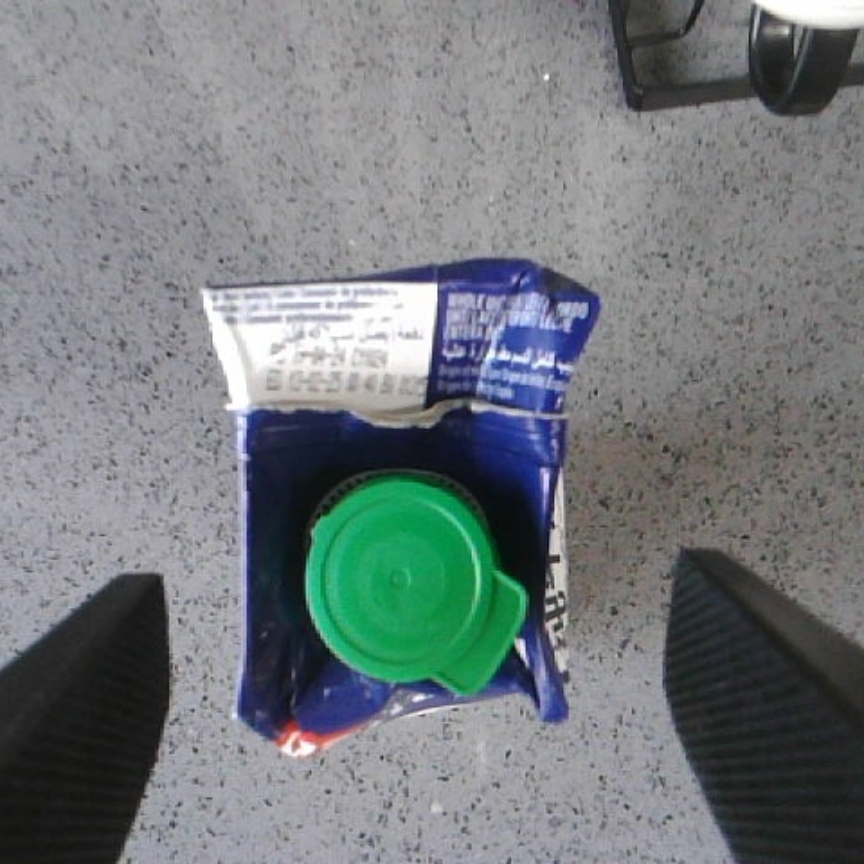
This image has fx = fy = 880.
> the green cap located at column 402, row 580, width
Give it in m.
0.036
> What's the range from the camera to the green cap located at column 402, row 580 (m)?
0.141
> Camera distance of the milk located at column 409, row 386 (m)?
0.150
